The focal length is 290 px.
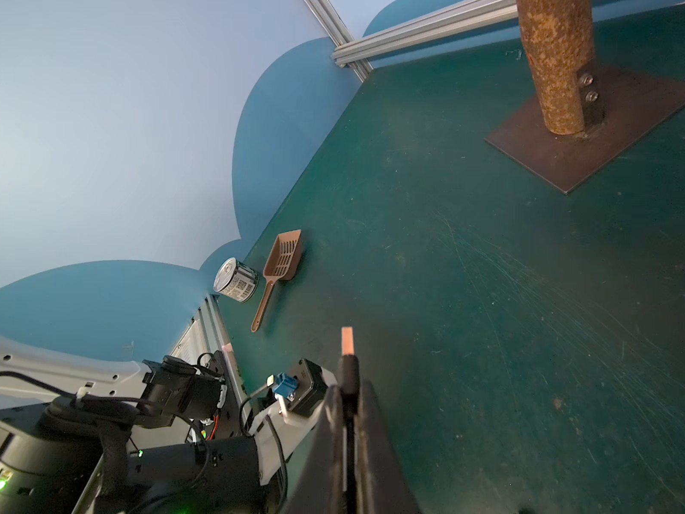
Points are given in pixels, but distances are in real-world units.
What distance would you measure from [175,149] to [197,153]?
4.6 cm

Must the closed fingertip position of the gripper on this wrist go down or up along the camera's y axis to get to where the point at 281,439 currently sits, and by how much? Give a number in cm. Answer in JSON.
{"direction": "down", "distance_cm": 10.7}

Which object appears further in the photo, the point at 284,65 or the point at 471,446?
the point at 284,65

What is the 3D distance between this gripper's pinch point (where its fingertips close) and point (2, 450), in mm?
231

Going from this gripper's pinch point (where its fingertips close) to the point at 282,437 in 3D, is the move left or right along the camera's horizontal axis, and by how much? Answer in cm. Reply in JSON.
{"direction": "left", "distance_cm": 5.6}

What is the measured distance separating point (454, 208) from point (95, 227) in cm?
73.2

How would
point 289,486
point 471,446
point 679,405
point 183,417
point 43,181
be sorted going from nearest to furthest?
point 679,405
point 471,446
point 289,486
point 183,417
point 43,181

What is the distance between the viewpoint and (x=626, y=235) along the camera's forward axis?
0.849ft

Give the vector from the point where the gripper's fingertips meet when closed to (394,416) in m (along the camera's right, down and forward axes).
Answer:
(0.056, 0.118, 0.230)

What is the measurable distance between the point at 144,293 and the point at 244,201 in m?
0.32

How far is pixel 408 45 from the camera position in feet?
2.02

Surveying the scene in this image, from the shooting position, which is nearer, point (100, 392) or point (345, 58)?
point (100, 392)

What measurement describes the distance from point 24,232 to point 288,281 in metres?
0.54

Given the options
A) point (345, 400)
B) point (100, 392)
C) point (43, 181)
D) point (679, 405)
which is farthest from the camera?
point (43, 181)

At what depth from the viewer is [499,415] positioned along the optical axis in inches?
10.49

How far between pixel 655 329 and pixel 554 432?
10.7cm

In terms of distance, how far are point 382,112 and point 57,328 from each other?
86.5 centimetres

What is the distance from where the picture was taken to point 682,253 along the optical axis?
9.08 inches

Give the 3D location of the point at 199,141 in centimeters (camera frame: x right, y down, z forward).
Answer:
(-33.5, -25.3, 66.2)

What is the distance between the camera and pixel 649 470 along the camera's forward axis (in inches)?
7.88

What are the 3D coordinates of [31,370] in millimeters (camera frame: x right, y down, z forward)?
(-359, 122, 342)

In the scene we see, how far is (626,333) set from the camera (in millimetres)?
233

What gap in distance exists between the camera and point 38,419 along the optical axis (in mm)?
195

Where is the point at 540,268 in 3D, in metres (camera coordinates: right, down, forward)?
(0.202, 0.010, 0.294)

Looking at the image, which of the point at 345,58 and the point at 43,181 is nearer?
the point at 43,181

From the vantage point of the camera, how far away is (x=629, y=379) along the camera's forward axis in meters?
0.22

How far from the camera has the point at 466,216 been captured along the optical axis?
376 millimetres
